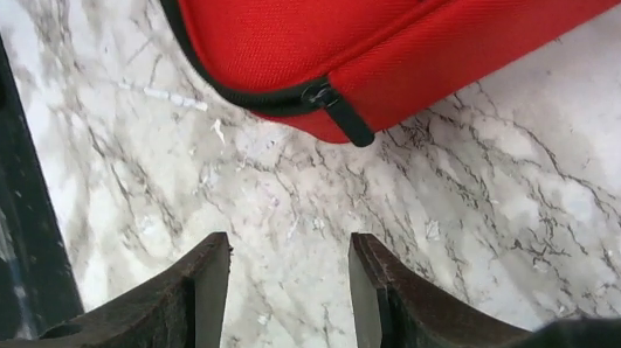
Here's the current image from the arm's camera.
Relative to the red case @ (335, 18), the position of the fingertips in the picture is lower.
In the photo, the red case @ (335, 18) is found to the right of the gripper.
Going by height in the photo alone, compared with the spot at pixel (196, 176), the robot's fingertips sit lower.
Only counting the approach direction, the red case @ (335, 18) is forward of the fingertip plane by 3.4 in.
